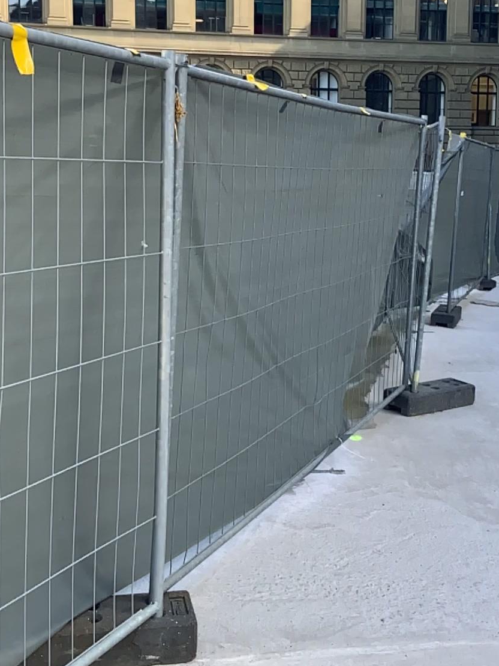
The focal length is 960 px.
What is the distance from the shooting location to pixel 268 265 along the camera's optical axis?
4.62 m

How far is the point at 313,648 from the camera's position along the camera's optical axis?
340 cm

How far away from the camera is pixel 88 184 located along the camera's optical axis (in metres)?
2.95

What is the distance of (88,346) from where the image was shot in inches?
127

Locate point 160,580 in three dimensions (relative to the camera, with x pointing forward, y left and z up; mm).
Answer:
(3566, 314, -875)

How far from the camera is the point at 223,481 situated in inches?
169

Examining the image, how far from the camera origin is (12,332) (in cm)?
274

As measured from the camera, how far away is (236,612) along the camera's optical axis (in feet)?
12.0

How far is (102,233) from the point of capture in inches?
121

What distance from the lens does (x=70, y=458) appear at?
3368mm
